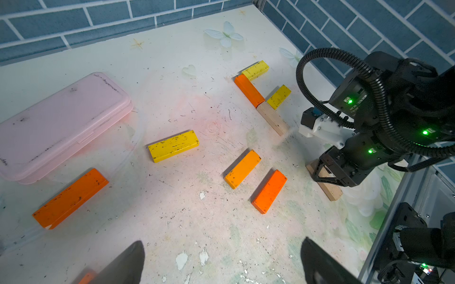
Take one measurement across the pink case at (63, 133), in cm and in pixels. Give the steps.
Physical span ≈ 9.4 cm
Edge pixels: (43, 99), (74, 153)
Span in the image = √((74 − 43)² + (153 − 99)²) = 62 px
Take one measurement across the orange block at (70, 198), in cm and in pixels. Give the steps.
Physical span ≈ 3.2 cm
Edge pixels: (63, 190), (78, 207)
Span in the image = √((78 − 63)² + (207 − 190)²) = 23 px
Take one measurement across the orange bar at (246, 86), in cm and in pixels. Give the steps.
Physical span ≈ 8.7 cm
Edge pixels: (237, 76), (260, 103)
Span in the image = √((260 − 237)² + (103 − 76)²) = 35 px
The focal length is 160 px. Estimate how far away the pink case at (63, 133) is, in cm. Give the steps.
Distance from the camera = focal length × physical span / span in the image = 160 × 9.4 / 62 = 24.3 cm
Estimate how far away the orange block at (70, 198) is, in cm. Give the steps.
Distance from the camera = focal length × physical span / span in the image = 160 × 3.2 / 23 = 22.3 cm
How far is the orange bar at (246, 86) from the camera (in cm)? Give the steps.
Distance from the camera = focal length × physical span / span in the image = 160 × 8.7 / 35 = 39.8 cm
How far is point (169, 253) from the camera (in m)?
0.25
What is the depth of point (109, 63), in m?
0.34
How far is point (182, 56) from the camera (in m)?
0.40
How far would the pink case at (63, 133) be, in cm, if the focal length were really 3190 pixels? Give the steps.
Distance from the camera = focal length × physical span / span in the image = 3190 × 9.4 / 62 = 483.6 cm
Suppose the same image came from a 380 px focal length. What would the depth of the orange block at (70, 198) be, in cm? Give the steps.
Distance from the camera = focal length × physical span / span in the image = 380 × 3.2 / 23 = 52.9 cm
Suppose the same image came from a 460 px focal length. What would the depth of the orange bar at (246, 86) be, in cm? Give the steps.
Distance from the camera = focal length × physical span / span in the image = 460 × 8.7 / 35 = 114.3 cm
